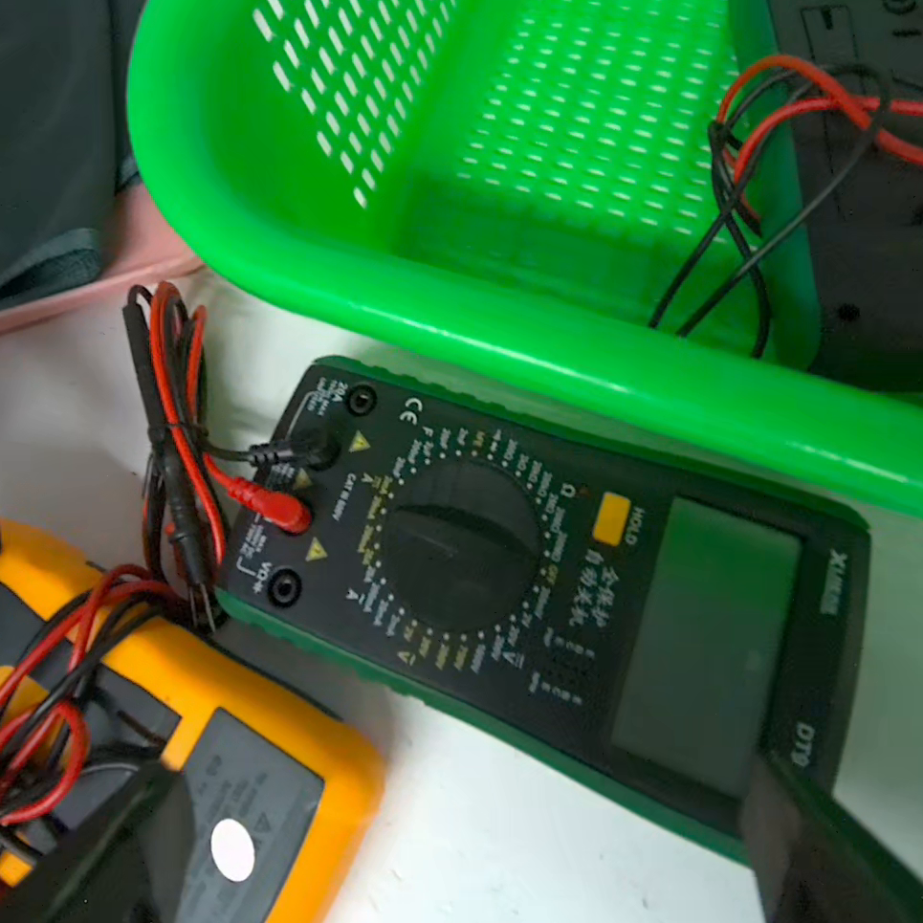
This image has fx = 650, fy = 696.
Input: With respect to the orange-red multimeter at [277, 770], where is the green basket at [436, 53] in depth from the camera: farther or closer?
Output: Farther
Input: Looking from the green basket at [436, 53] in the image, is the dark green multimeter at [615, 603] up or down?
Output: Down
Input: Toward which side of the frame must the dark green multimeter at [615, 603] be moved to get to the orange-red multimeter at [277, 770]? Say left or right.
Output: Left
Input: left or right: which way does the green basket at [436, 53] go to reach the dark green multimeter at [615, 603]?
Output: Right
Input: Within the camera frame, is the dark green multimeter at [615, 603] situated up or down from the orange-red multimeter at [277, 770]?
Output: Up
